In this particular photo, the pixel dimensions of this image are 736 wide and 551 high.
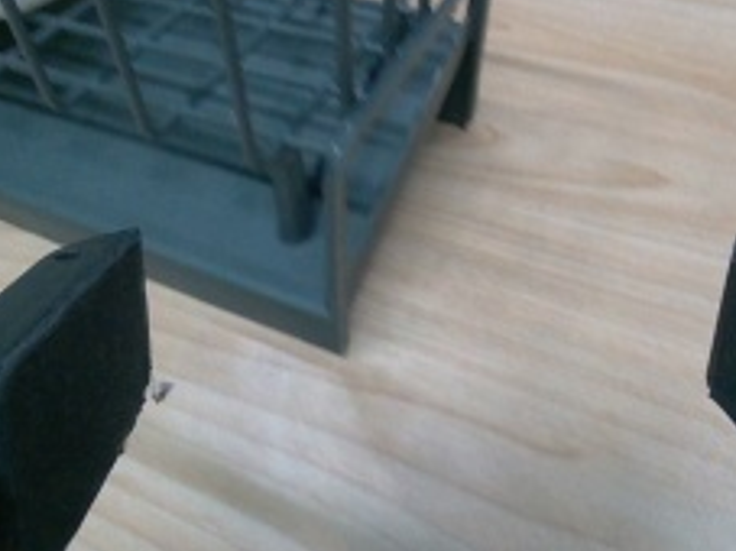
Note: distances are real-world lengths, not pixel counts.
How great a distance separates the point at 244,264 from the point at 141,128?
4.6cm

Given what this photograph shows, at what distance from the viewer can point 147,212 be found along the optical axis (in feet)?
0.586

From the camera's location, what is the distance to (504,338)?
17.1 centimetres

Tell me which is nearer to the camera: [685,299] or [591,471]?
[591,471]

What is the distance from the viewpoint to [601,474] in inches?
5.88

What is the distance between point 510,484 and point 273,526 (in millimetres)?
49

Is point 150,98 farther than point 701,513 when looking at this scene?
Yes

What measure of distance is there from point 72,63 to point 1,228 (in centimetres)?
5.3

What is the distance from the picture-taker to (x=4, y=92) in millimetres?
202

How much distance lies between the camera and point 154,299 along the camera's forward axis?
0.596 feet

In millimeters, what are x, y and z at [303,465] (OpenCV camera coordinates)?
(-14, 40, 152)

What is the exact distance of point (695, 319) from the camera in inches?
6.83

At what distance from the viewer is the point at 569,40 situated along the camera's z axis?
0.253 meters

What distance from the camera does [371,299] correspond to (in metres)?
0.180

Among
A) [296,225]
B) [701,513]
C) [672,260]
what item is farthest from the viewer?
[672,260]

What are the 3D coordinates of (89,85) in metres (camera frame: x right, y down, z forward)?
(-0.079, -0.054, 0.195)

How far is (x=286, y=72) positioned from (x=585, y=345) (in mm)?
104

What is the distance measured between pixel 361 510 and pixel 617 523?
5.1 centimetres

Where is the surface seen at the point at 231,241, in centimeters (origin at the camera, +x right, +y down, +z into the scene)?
(-3.3, -0.8, 17.2)

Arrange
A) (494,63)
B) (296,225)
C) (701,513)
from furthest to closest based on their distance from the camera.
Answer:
(494,63), (296,225), (701,513)

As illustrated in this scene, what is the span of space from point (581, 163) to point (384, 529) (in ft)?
0.406

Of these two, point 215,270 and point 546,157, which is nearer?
point 215,270

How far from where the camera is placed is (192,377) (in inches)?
6.56
